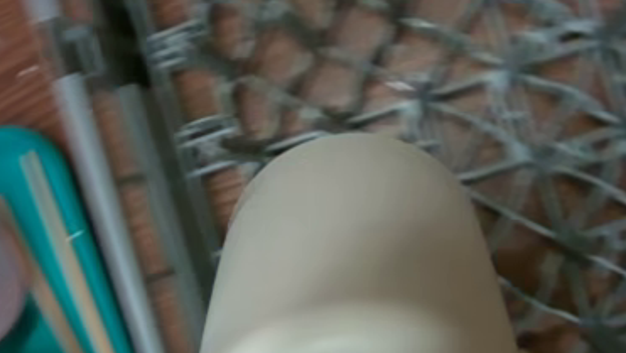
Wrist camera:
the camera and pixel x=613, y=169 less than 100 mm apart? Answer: no
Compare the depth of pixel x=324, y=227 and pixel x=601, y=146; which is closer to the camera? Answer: pixel x=324, y=227
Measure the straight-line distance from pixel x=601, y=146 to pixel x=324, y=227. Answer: 262 mm
